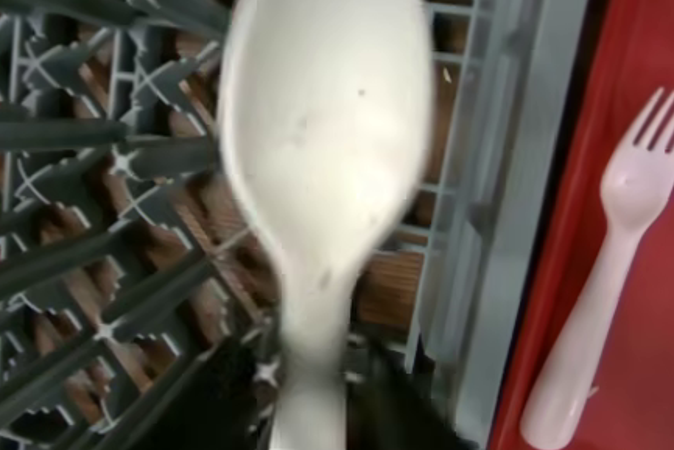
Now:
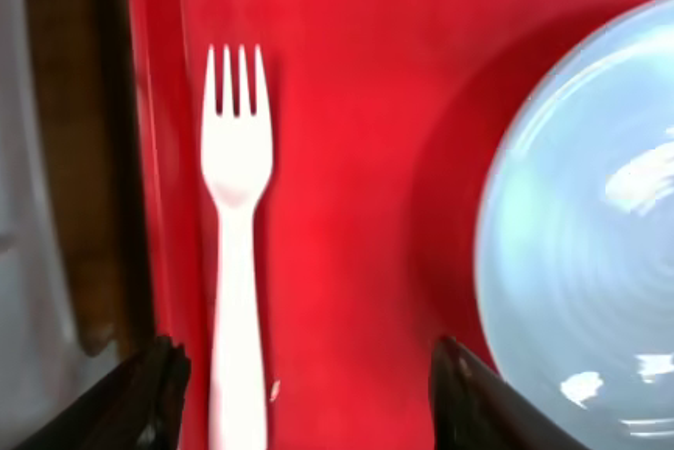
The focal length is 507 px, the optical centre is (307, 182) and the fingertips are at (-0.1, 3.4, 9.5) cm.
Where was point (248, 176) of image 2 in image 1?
[645, 205]
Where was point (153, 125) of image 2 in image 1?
[586, 143]
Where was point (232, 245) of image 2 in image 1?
[612, 266]
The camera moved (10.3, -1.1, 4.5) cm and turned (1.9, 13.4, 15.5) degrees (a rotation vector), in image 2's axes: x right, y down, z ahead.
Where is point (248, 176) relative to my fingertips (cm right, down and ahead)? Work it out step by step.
Same point in image 1: (645, 205)
Lens distortion: small
With the camera's turn undone = (645, 205) rotated by (-1.9, -13.4, -15.5) degrees = (492, 152)
Shift in x = 492 − 248 = 244 px
Pixels from centre = 492 − 307 = 185 px
Depth = (focal length × move right − pixels from centre × move ahead) / shift = (507 × 10.3 − 185 × 4.5) / 244 = (5222.1 − 832.5) / 244 = 4389.6 / 244 = 18.0 cm
Right of the camera = (x − centre x) × depth / focal length = (248 − 307) × 18.0 / 507 = -2.1 cm
Down from the camera = (y − centre y) × depth / focal length = (176 − 182) × 18.0 / 507 = -0.2 cm
From the fingertips = (right, down, depth) − fingertips = (-2.1, -0.2, 18.0) − (-0.1, 3.4, 9.5) = (-2.0, -3.6, 8.5) cm
Would closing now pinch that exact spot? no
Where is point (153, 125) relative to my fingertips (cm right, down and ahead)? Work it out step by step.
Same point in image 1: (586, 143)
Lens distortion: small
With the camera's turn undone = (586, 143) rotated by (-1.9, -13.4, -15.5) degrees = (432, 111)
Shift in x = 432 − 153 = 279 px
Pixels from centre = 432 − 307 = 125 px
Depth = (focal length × move right − pixels from centre × move ahead) / shift = (507 × 10.3 − 125 × 4.5) / 279 = (5222.1 − 562.5) / 279 = 4659.6 / 279 = 16.7 cm
Right of the camera = (x − centre x) × depth / focal length = (153 − 307) × 16.7 / 507 = -5.1 cm
Down from the camera = (y − centre y) × depth / focal length = (125 − 182) × 16.7 / 507 = -1.9 cm
From the fingertips = (right, down, depth) − fingertips = (-5.1, -1.9, 16.7) − (-0.1, 3.4, 9.5) = (-5.0, -5.3, 7.2) cm
Would closing now pinch that exact spot? no
